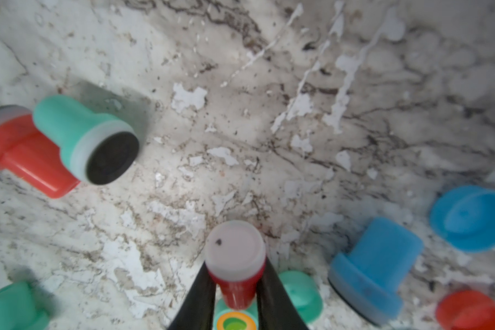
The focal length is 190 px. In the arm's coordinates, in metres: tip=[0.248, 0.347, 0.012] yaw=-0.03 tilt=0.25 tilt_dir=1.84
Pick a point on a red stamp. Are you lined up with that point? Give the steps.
Red stamp: at (236, 288)
Going straight down, the gripper lands at: (232, 269)
Gap right in the image ≈ 0.004 m
Gap up in the image ≈ 0.008 m, ignoring height (the point only appears below the landing spot because of the viewpoint)
Image right, in the arm's axes = (cos(yaw), sin(yaw)) = (cos(-0.03), sin(-0.03)) = (1.000, -0.030)
Image up, in the arm's axes = (-sin(yaw), cos(yaw)) = (0.030, 1.000)
Move = gap right * image right + gap up * image up = 0.004 * (1.000, -0.030) + 0.008 * (0.030, 1.000) = (0.004, 0.008) m
Goal = tip + move = (0.248, 0.347) + (0.004, 0.008) = (0.252, 0.355) m
Distance to move = sqrt(0.004^2 + 0.008^2) = 0.009 m
Lined up (within 0.02 m)? 0.009 < 0.02, so yes
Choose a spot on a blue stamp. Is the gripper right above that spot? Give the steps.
Blue stamp: at (377, 269)
Going straight down, the gripper lands at: (232, 269)
Gap right in the image ≈ 0.060 m
Gap up in the image ≈ 0.017 m
Image right, in the arm's axes = (cos(yaw), sin(yaw)) = (cos(-0.03), sin(-0.03)) = (1.000, -0.030)
Image up, in the arm's axes = (-sin(yaw), cos(yaw)) = (0.030, 1.000)
Move = gap right * image right + gap up * image up = 0.060 * (1.000, -0.030) + 0.017 * (0.030, 1.000) = (0.061, 0.015) m
Goal = tip + move = (0.248, 0.347) + (0.061, 0.015) = (0.309, 0.362) m
Distance to move = sqrt(0.061^2 + 0.015^2) = 0.063 m
Lined up (within 0.02 m)? 0.063 >= 0.02, so no
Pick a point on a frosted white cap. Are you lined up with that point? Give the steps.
Frosted white cap: at (235, 252)
Going straight down, the gripper lands at: (232, 269)
Gap right in the image ≈ 0.002 m
Gap up in the image ≈ 0.021 m
Image right, in the arm's axes = (cos(yaw), sin(yaw)) = (cos(-0.03), sin(-0.03)) = (1.000, -0.030)
Image up, in the arm's axes = (-sin(yaw), cos(yaw)) = (0.030, 1.000)
Move = gap right * image right + gap up * image up = 0.002 * (1.000, -0.030) + 0.021 * (0.030, 1.000) = (0.003, 0.021) m
Goal = tip + move = (0.248, 0.347) + (0.003, 0.021) = (0.251, 0.368) m
Distance to move = sqrt(0.003^2 + 0.021^2) = 0.021 m
Lined up (within 0.02 m)? 0.021 >= 0.02, so no
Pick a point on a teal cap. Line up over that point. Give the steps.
Teal cap: at (304, 294)
Going straight down, the gripper lands at: (232, 269)
Gap right in the image ≈ 0.037 m
Gap up in the image ≈ -0.011 m
Image right, in the arm's axes = (cos(yaw), sin(yaw)) = (cos(-0.03), sin(-0.03)) = (1.000, -0.030)
Image up, in the arm's axes = (-sin(yaw), cos(yaw)) = (0.030, 1.000)
Move = gap right * image right + gap up * image up = 0.037 * (1.000, -0.030) + (-0.011) * (0.030, 1.000) = (0.037, -0.012) m
Goal = tip + move = (0.248, 0.347) + (0.037, -0.012) = (0.285, 0.335) m
Distance to move = sqrt(0.037^2 + (-0.012)^2) = 0.039 m
Lined up before moving (within 0.02 m)? 0.039 >= 0.02, so no
